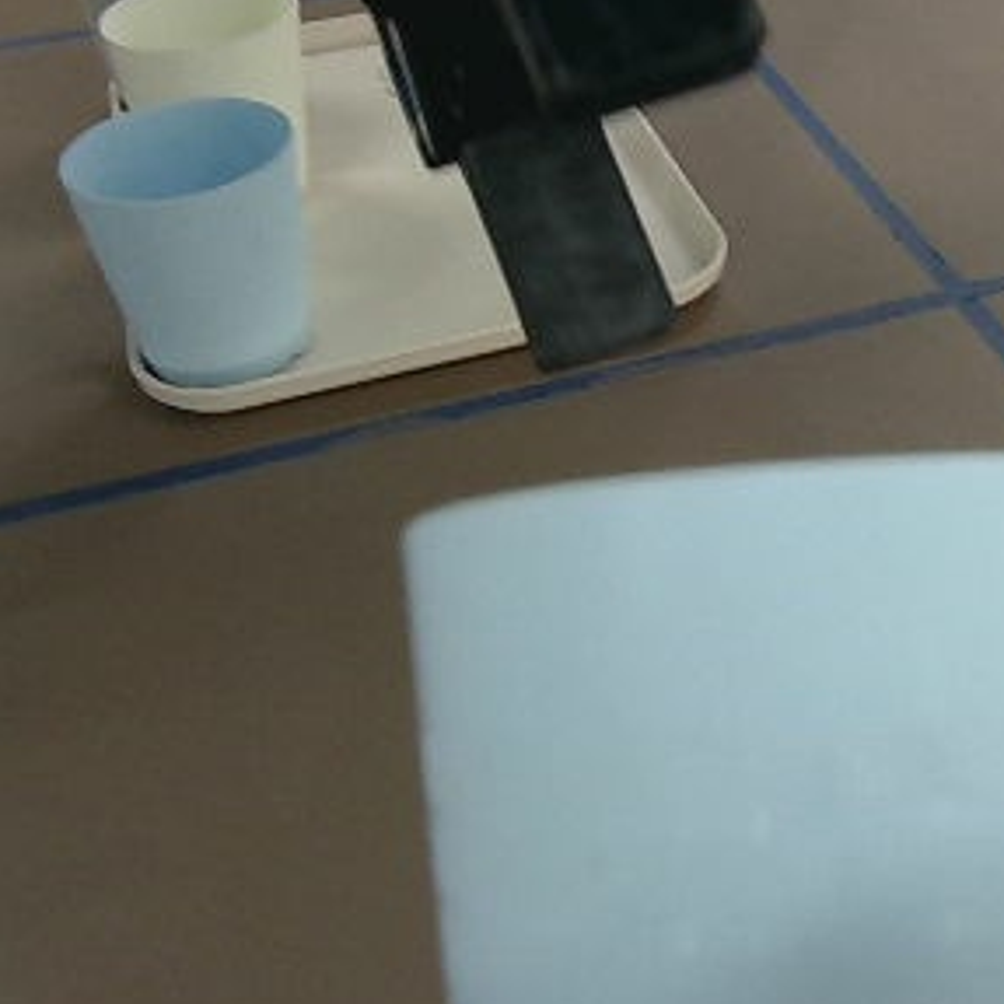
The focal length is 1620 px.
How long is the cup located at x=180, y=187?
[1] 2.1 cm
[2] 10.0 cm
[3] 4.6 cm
2

